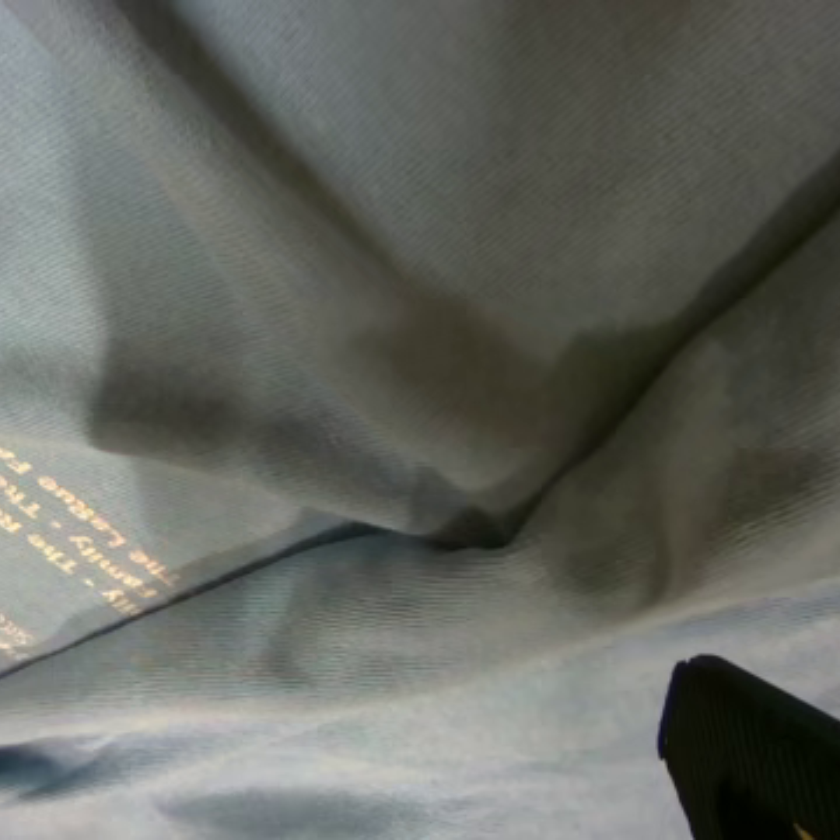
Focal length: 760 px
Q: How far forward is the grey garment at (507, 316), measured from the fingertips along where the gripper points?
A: 0.034 m
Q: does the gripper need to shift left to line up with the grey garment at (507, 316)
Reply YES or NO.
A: NO
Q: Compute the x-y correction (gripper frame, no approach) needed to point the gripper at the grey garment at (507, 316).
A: 0.028 m right, 0.039 m up
